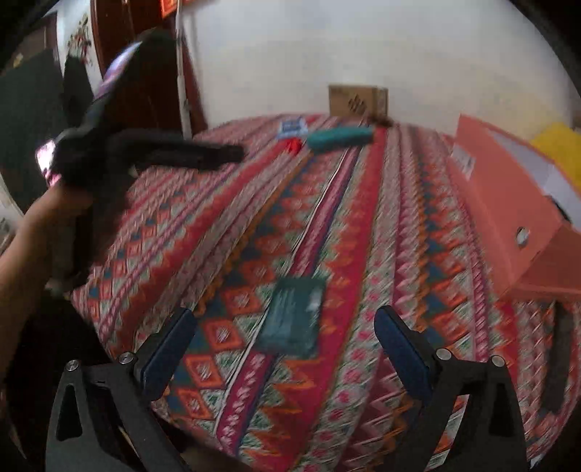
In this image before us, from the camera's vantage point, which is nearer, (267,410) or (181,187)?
(267,410)

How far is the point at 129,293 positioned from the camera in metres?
0.262

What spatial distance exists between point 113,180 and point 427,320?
30.3 centimetres

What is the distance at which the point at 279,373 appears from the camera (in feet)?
0.573

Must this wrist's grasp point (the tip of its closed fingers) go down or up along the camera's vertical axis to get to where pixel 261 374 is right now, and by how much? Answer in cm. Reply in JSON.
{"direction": "down", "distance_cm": 7.8}

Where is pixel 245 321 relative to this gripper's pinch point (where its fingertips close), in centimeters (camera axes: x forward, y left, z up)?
(8.7, 4.2, -4.0)

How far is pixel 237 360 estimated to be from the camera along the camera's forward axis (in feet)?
0.613

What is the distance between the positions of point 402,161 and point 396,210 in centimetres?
20.3

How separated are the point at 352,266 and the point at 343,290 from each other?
3.5 centimetres

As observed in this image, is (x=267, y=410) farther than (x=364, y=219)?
No

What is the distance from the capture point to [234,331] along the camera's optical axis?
210 mm

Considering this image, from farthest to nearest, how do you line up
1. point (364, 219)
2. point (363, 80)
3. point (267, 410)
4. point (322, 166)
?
point (363, 80) > point (322, 166) > point (364, 219) > point (267, 410)

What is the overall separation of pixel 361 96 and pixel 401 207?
468 mm

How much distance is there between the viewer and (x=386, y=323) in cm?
9.7

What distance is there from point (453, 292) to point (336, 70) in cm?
78.8

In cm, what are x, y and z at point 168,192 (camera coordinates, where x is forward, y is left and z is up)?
(45.0, 26.8, 12.3)

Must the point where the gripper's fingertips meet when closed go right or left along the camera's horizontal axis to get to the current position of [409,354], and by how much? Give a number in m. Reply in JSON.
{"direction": "right", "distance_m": 0.049}

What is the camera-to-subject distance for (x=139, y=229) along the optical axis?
0.367 meters

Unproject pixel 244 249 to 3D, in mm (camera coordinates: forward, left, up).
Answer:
(291, 54, -4)

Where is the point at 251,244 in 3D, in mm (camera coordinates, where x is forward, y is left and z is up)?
(295, 45, 2)

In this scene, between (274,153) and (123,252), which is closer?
(123,252)

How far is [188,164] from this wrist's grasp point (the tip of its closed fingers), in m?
0.124

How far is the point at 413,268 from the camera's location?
233 mm

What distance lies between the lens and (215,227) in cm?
33.1

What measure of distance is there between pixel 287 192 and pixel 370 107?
1.504 feet

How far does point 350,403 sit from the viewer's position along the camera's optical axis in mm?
145

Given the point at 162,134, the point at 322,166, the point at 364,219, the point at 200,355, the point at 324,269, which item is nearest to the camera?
the point at 162,134
